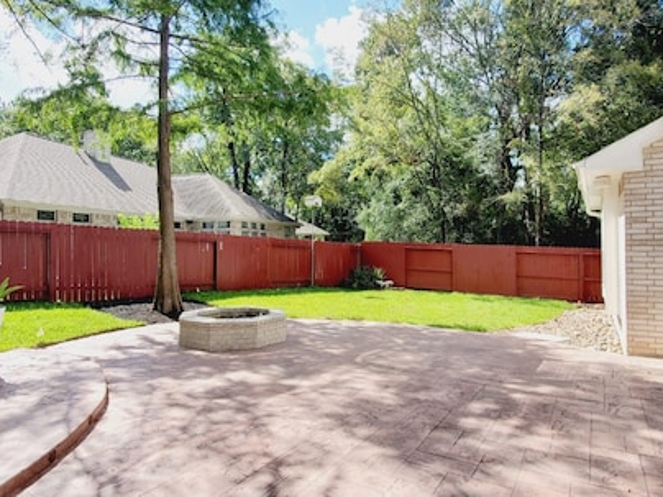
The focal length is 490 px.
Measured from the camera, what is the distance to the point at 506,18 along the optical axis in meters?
18.2

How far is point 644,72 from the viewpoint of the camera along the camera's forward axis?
49.2ft

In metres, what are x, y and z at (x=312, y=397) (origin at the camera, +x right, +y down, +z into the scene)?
(-0.16, 1.33, 4.38)

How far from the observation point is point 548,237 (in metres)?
20.1

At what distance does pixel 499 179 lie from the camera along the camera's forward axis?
63.5ft

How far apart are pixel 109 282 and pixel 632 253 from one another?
9.94 meters

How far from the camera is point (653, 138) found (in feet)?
19.0

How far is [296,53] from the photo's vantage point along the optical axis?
973cm

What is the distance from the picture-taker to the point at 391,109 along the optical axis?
68.1 ft

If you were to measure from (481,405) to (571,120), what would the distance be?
14928 millimetres

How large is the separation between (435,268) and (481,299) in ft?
9.82

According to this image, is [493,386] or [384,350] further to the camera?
[384,350]

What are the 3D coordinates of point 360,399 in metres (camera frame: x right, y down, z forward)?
(0.26, 1.34, 4.34)

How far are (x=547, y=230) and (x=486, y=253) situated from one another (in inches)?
252

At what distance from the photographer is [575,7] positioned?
16.3 meters

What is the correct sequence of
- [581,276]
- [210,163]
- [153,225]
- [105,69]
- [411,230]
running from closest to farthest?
[105,69] → [581,276] → [153,225] → [411,230] → [210,163]

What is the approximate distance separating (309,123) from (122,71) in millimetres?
3603

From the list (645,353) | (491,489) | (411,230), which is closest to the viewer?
(491,489)

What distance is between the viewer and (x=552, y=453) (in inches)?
123

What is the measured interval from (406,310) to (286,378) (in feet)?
19.9

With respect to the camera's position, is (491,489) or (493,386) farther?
(493,386)

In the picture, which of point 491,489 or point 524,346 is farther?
point 524,346

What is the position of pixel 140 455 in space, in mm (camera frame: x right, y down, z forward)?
(-1209, 1313, 3173)
